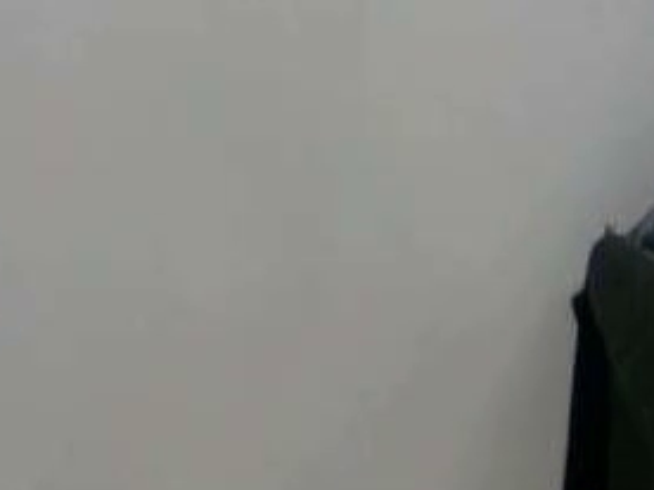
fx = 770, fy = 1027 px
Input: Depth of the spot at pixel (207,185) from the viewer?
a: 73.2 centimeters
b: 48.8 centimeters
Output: b
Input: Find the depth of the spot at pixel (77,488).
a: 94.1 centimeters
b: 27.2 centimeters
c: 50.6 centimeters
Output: c
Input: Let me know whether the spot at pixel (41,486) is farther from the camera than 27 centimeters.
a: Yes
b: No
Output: a
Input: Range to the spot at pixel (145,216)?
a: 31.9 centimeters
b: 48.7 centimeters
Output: b
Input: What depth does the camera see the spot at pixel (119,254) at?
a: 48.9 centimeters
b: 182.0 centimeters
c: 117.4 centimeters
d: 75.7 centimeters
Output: a
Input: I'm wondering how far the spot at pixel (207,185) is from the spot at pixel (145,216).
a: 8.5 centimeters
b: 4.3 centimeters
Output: b
